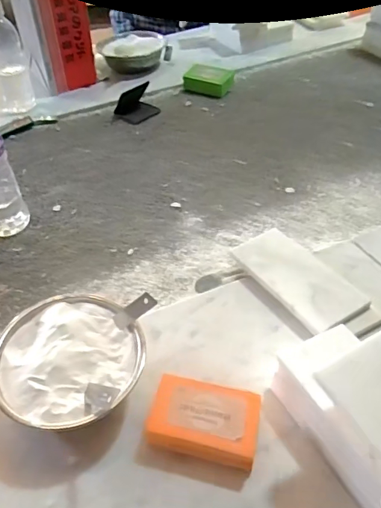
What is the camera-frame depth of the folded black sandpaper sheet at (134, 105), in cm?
89.2
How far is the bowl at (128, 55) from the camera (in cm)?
103.3
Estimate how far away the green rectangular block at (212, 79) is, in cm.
95.1
